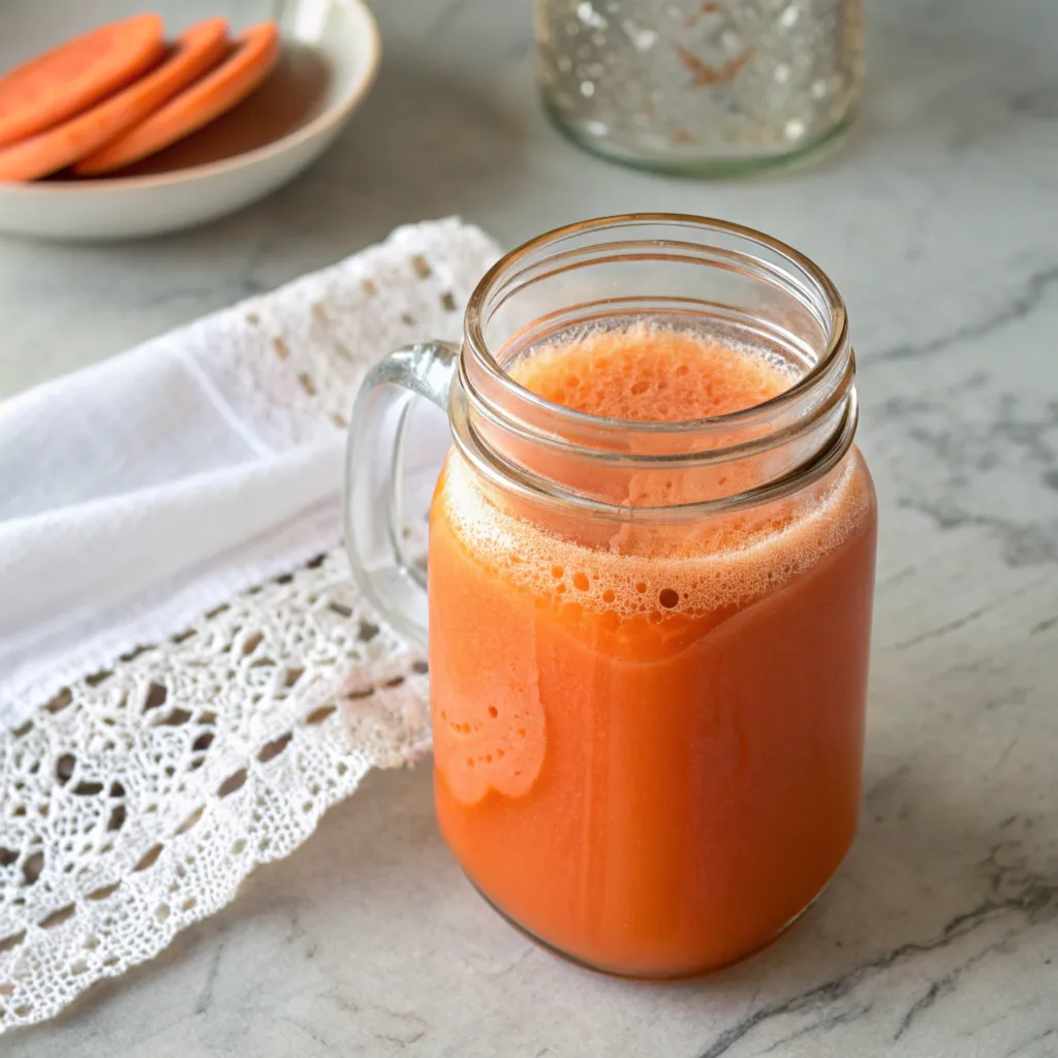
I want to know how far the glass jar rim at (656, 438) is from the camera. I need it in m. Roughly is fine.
~0.35 m

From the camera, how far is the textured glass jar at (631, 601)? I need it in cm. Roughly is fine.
~36 cm

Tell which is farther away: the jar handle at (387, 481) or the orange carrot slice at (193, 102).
the orange carrot slice

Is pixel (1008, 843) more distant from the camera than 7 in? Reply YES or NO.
YES

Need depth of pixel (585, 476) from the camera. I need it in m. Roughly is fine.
~0.36 m

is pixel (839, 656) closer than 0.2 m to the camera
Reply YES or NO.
NO

